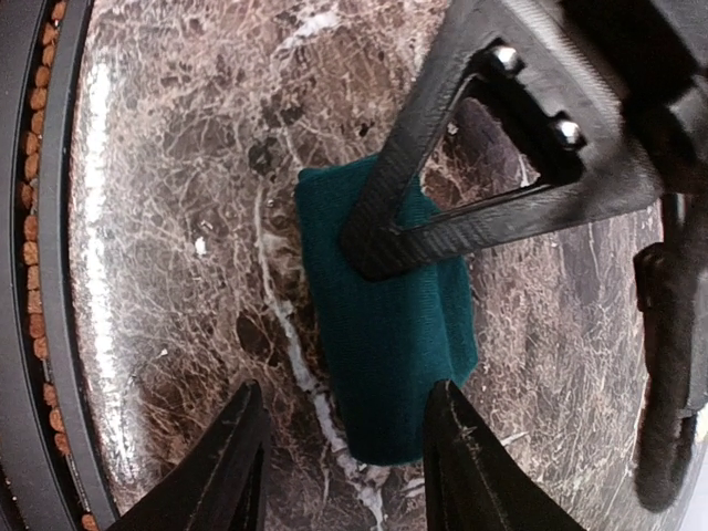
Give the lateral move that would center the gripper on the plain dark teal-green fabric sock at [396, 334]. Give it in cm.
right 1.3 centimeters

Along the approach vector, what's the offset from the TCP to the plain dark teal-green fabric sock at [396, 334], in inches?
0.9 inches

